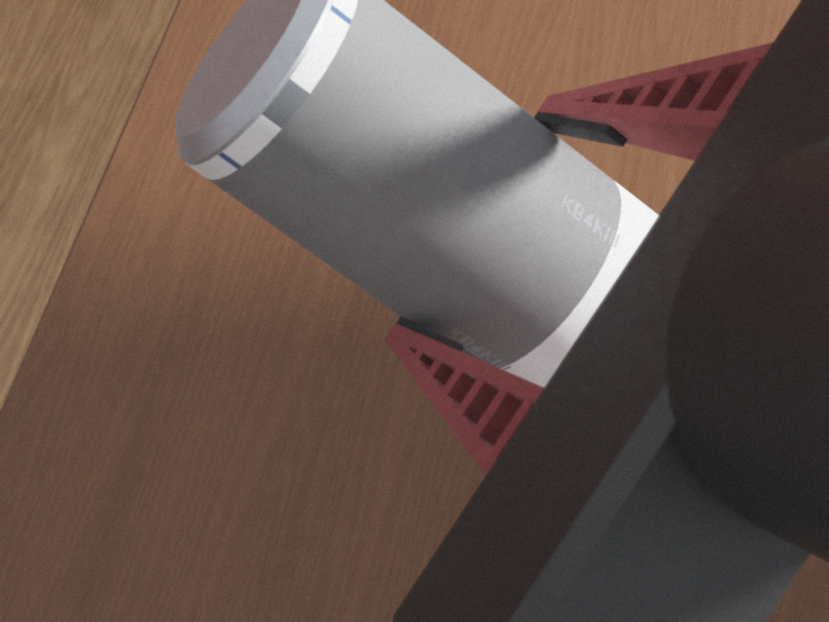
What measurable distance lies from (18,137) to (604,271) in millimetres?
1741

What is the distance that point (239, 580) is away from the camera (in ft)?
2.592

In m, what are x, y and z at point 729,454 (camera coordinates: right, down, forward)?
(0.046, 0.021, 0.307)

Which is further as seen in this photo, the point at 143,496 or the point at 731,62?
the point at 143,496

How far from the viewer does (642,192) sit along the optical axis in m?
0.918

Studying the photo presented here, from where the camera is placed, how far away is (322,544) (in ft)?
2.627

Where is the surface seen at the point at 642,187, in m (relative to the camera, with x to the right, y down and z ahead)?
(0.099, -0.054, 0.920)

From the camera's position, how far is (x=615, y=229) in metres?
0.460

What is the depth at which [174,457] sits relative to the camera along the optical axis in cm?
82.5

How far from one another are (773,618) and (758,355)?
0.509m

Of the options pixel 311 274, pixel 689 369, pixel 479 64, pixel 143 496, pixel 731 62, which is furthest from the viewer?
pixel 479 64

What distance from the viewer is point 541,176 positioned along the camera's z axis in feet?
1.480

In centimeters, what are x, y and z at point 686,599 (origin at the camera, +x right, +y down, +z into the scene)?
(4.3, 4.5, 33.0)

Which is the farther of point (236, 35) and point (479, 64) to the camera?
point (479, 64)

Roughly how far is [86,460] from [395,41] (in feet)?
1.380

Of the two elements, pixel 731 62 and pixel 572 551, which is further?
pixel 731 62

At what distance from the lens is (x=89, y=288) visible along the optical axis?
0.879m

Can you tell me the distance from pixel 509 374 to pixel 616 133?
68 mm

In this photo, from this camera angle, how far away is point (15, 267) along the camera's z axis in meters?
2.024

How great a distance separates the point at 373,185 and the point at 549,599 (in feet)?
0.446

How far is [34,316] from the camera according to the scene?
1.986 meters

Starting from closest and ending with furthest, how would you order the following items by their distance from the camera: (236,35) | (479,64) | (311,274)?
(236,35), (311,274), (479,64)

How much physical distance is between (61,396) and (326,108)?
440mm
